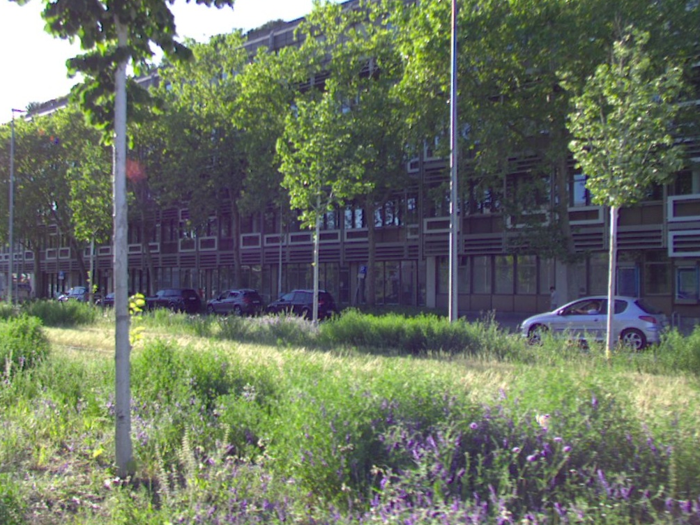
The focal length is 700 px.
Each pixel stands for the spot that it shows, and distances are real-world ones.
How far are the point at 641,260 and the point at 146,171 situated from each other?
107 feet

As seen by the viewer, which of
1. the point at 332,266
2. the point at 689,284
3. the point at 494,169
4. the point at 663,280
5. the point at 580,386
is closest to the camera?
the point at 580,386

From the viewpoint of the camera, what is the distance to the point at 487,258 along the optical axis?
3901 cm

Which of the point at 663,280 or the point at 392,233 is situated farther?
the point at 392,233

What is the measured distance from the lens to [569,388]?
893cm

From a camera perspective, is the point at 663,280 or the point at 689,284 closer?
the point at 689,284

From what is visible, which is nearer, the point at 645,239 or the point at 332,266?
the point at 645,239

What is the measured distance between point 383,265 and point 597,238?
15.2 meters

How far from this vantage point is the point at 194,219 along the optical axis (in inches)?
1944

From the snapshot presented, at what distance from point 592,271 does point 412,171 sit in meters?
13.1

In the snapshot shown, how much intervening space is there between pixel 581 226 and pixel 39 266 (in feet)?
164

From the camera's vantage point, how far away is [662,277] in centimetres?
4151

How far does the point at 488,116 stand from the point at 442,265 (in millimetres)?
17417

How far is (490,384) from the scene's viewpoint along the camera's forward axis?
907 centimetres

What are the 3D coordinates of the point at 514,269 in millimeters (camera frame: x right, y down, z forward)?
(8578, 363, 37921)

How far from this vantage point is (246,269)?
54666mm

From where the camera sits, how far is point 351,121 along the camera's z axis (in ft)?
56.6

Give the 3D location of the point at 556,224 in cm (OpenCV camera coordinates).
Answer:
(999, -180, 3553)

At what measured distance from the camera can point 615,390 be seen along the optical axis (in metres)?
8.71

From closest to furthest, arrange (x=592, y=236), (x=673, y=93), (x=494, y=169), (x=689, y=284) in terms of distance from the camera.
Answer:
(x=673, y=93), (x=494, y=169), (x=689, y=284), (x=592, y=236)

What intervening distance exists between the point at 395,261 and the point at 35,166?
28786 millimetres

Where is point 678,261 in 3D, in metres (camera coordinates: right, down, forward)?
(14.85, -0.04, 33.66)

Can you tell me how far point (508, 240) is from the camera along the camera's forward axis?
31.0 meters
